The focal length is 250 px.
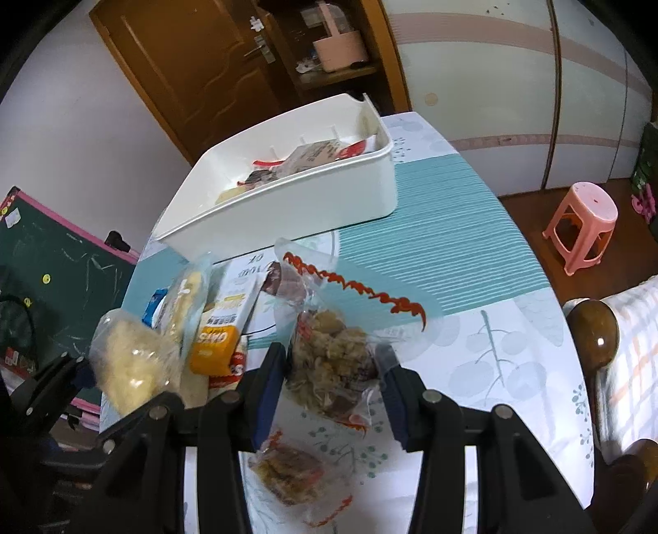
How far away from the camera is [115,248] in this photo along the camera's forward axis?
59.7cm

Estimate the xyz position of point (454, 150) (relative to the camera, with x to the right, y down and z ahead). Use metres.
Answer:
(0.183, -0.193, 0.299)

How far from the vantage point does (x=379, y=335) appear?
3.70 inches

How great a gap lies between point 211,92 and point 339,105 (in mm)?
1254

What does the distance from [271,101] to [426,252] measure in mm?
1421

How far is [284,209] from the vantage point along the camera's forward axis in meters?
0.248

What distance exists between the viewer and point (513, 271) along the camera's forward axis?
187 mm

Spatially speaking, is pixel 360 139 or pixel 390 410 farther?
pixel 360 139

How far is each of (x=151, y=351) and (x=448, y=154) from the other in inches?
15.63

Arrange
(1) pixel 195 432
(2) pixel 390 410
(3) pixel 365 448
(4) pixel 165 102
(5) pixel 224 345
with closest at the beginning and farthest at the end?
1. (1) pixel 195 432
2. (2) pixel 390 410
3. (3) pixel 365 448
4. (5) pixel 224 345
5. (4) pixel 165 102

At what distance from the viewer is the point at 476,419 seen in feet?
0.212

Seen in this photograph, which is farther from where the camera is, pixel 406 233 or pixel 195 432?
pixel 406 233

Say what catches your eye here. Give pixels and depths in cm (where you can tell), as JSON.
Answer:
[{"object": "white bin", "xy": [288, 201], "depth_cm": 23.9}, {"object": "pink stool", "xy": [584, 222]}, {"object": "chalkboard", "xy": [62, 271]}]

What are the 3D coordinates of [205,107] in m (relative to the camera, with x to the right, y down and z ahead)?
(-0.742, -1.041, 1.090)

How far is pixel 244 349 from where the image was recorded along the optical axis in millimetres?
228

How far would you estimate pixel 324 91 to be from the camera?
1073 millimetres

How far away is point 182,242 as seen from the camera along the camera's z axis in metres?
0.277

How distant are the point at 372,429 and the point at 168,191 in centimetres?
156.3
